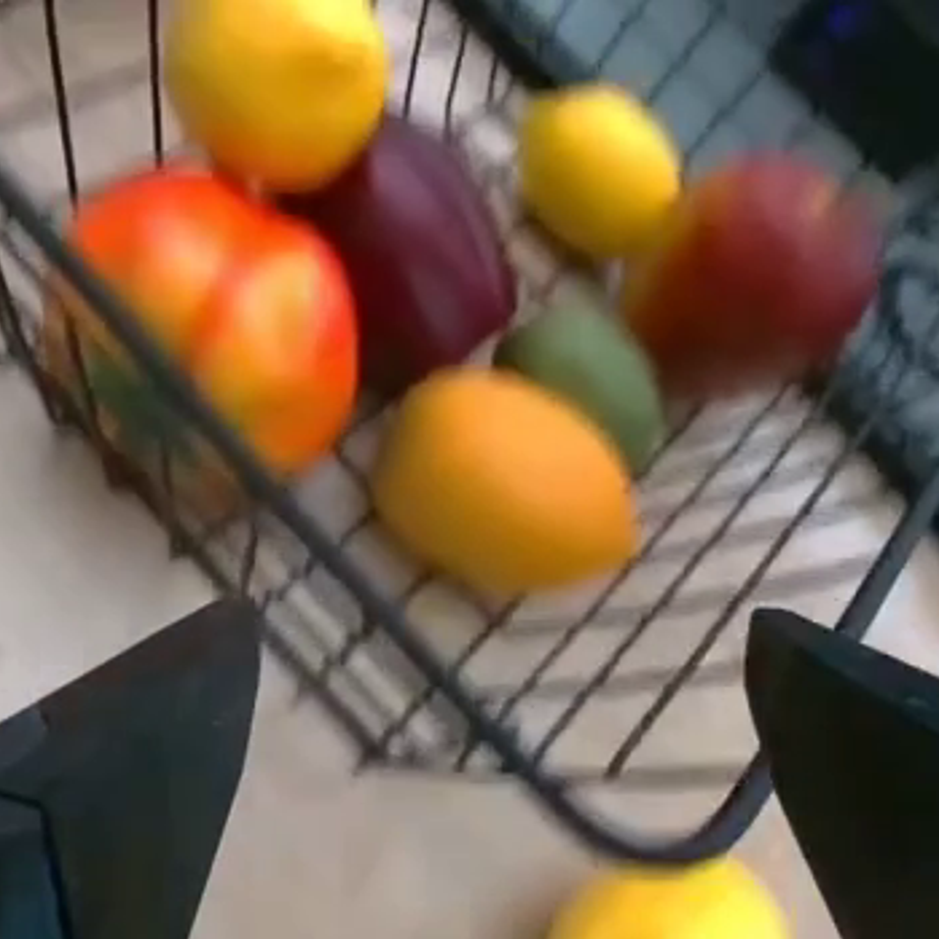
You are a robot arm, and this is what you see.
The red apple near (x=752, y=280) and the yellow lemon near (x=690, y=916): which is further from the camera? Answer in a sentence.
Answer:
For the red apple near (x=752, y=280) versus the yellow lemon near (x=690, y=916), the deeper object is the red apple.
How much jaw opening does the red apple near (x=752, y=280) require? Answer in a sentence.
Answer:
Side to side, the width of the red apple near (x=752, y=280) is about 71 millimeters.
